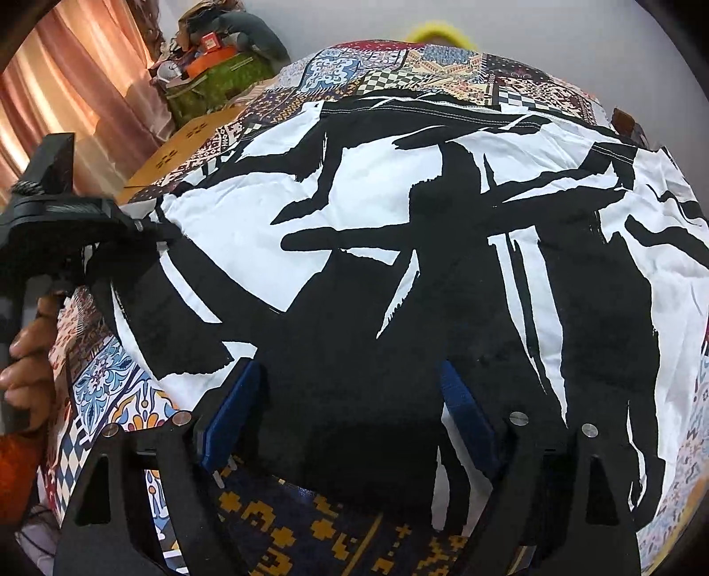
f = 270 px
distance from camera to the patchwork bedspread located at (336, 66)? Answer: 44.1 centimetres.
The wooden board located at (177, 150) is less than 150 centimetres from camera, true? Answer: yes
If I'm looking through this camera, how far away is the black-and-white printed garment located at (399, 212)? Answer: It's 13.9 centimetres away.
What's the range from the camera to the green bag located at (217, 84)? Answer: Roughly 98.6 centimetres.
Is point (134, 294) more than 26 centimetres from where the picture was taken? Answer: no
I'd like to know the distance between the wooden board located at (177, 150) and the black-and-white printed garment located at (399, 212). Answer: ~76.6 centimetres
